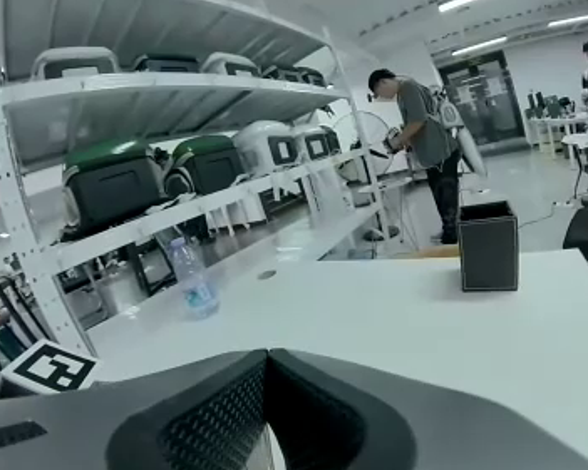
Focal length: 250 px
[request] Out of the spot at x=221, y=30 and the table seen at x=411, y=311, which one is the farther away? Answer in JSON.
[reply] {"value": "spot at x=221, y=30"}
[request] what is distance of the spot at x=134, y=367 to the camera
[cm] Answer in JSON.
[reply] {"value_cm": 42.1}
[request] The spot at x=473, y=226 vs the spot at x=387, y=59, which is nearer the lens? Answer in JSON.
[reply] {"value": "spot at x=473, y=226"}
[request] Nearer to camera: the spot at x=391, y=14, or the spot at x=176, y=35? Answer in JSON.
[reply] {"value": "spot at x=176, y=35"}
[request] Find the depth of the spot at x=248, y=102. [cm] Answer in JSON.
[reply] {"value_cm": 115.0}
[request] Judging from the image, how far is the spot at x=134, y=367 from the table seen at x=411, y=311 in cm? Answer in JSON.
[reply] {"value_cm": 52.4}
